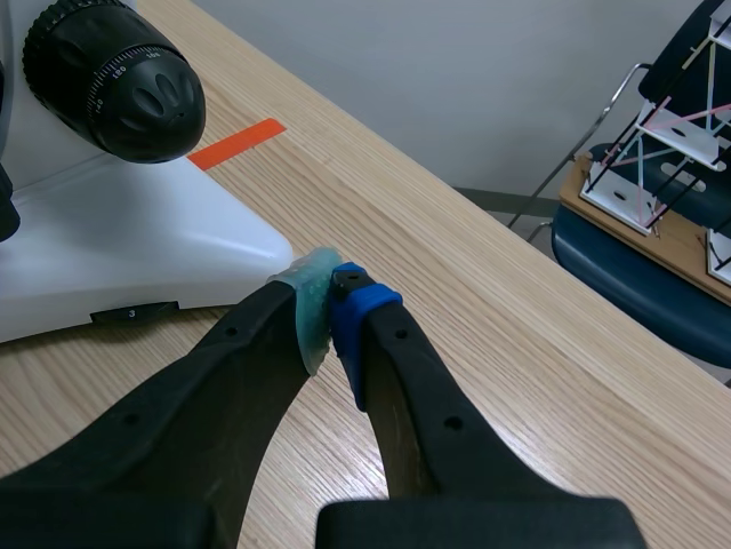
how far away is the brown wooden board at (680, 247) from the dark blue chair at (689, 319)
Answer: 16.3 cm
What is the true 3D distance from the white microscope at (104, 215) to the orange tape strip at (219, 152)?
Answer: 14.7 cm
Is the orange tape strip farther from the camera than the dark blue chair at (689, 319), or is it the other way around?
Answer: the dark blue chair
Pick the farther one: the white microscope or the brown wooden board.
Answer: the brown wooden board
